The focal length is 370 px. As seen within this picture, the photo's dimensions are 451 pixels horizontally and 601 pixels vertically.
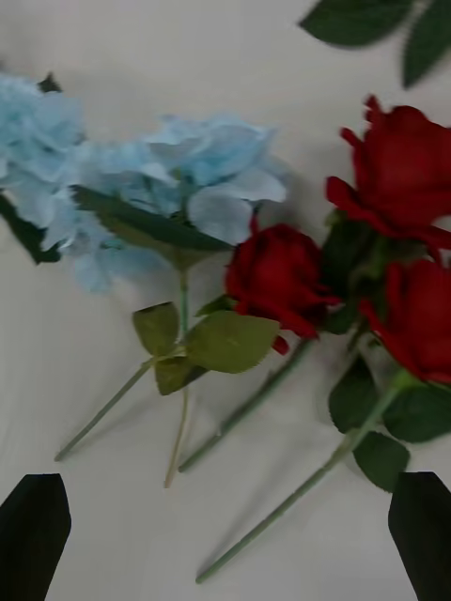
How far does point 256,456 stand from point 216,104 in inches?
11.16

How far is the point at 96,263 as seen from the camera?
27.3cm

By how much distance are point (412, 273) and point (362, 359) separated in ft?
0.271

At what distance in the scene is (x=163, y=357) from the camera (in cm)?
25.4

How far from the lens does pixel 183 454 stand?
1.012 feet

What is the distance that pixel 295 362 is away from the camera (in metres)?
0.273

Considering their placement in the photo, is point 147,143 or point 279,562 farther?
point 279,562

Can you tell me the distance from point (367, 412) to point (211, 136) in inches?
7.77

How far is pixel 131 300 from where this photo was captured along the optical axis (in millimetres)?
328

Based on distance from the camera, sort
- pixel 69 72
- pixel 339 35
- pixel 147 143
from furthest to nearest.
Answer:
pixel 69 72
pixel 339 35
pixel 147 143

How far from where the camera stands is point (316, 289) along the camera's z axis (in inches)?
8.66

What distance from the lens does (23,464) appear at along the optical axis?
14.80 inches

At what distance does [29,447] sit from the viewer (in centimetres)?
37.2

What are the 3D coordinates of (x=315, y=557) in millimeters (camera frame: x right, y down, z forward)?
(70, 188, 269)

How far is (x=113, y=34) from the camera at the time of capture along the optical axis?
33.7 centimetres

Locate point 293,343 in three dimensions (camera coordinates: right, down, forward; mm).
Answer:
(55, 31, 276)

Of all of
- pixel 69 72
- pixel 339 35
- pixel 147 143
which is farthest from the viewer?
pixel 69 72

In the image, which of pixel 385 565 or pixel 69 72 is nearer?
pixel 385 565

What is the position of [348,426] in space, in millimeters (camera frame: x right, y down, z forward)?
(86, 84, 247)

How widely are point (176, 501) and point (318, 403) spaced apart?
151 mm

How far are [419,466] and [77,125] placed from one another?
1.193 ft

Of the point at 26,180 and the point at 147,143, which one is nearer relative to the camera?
the point at 147,143

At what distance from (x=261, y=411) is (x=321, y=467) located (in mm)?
58
